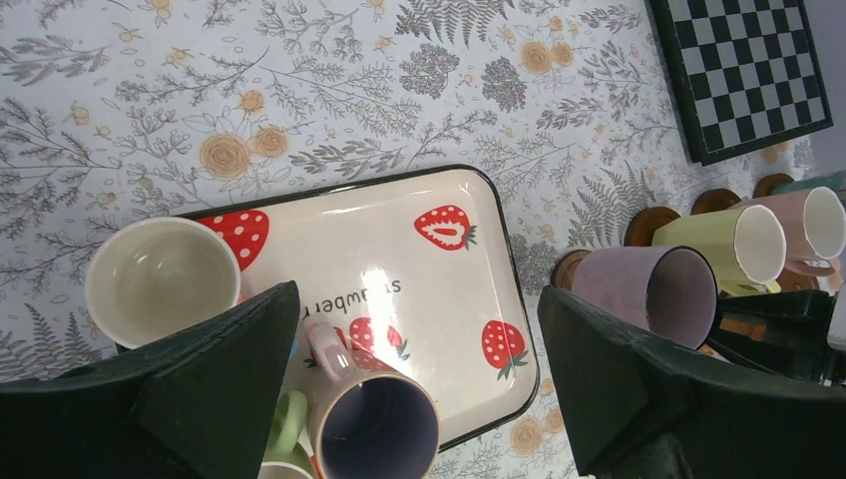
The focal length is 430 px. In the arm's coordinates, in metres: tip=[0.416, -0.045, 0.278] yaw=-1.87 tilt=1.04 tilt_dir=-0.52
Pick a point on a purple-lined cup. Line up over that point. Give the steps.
Purple-lined cup: pixel (673, 296)
Where the gripper would land: (320, 298)
Offset right in the picture ~ 0.299 m
Offset up in the picture ~ 0.003 m
Picture right, in the arm's axes = (cos(yaw), sin(yaw)) = (cos(-1.87), sin(-1.87)) = (-0.295, -0.956)
Picture up, in the arm's axes = (-sin(yaw), cos(yaw)) = (0.956, -0.295)
Move = offset right * picture right + offset up * picture up = 0.299 * (-0.295, -0.956) + 0.003 * (0.956, -0.295) = (-0.085, -0.287) m
Target = tip + move = (0.416, -0.045) + (-0.085, -0.287) = (0.331, -0.332) m
Length of the move = sqrt((-0.085)**2 + (-0.287)**2) = 0.299 m
Lined up before moving (within 0.02 m)? 0.299 >= 0.02, so no
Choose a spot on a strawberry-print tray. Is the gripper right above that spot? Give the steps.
Strawberry-print tray: pixel (389, 244)
Where the gripper would land: (320, 298)
Offset right in the picture ~ 0.063 m
Offset up in the picture ~ 0.052 m
Picture right, in the arm's axes = (cos(yaw), sin(yaw)) = (cos(-1.87), sin(-1.87)) = (-0.295, -0.956)
Picture up, in the arm's axes = (-sin(yaw), cos(yaw)) = (0.956, -0.295)
Move = offset right * picture right + offset up * picture up = 0.063 * (-0.295, -0.956) + 0.052 * (0.956, -0.295) = (0.031, -0.076) m
Target = tip + move = (0.416, -0.045) + (0.031, -0.076) = (0.447, -0.121) m
Length of the move = sqrt(0.031**2 + (-0.076)**2) = 0.082 m
Lined up (within 0.02 m)? 0.082 >= 0.02, so no
